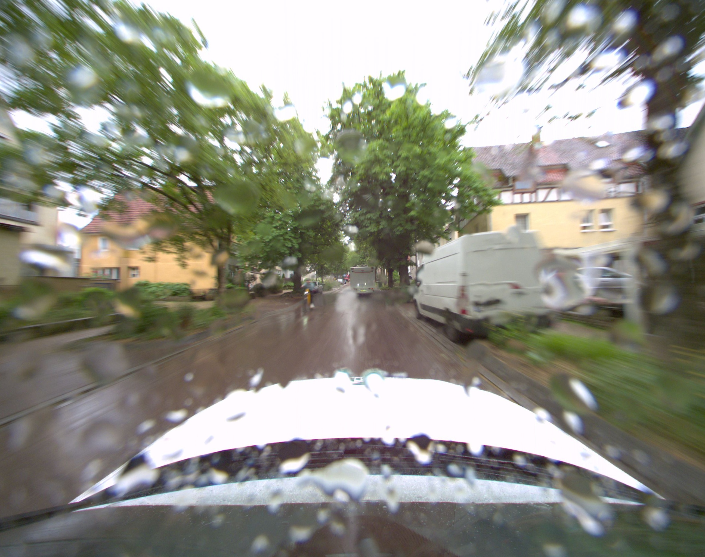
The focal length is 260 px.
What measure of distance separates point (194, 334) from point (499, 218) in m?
16.9

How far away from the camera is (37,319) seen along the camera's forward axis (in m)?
7.88

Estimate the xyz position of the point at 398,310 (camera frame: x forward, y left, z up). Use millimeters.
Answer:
(12721, -1981, -1590)

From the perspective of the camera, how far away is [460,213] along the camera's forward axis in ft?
46.5

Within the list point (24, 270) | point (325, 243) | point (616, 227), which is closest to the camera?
point (24, 270)

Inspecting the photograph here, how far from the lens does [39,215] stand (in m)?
13.2

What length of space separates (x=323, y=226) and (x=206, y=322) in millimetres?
19197

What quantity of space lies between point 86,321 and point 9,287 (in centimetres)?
416

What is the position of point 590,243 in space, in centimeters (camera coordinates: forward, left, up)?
(1553, -1369, 195)

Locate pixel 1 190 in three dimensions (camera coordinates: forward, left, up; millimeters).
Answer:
(7031, 9482, 2266)

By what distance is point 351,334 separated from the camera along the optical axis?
7.29 m

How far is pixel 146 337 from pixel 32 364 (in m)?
1.80

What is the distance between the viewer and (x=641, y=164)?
2.95m

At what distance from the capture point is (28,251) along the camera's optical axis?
993 centimetres

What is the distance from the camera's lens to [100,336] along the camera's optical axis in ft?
21.3

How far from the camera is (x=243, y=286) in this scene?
70.0 feet

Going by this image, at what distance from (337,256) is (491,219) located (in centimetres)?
2529

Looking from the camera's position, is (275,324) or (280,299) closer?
(275,324)

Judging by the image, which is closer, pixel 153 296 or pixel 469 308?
pixel 469 308

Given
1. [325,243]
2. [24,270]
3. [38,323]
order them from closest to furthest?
[38,323] → [24,270] → [325,243]

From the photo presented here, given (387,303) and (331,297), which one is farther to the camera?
(331,297)

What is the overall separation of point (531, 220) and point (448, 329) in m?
13.5

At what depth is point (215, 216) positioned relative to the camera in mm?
9813
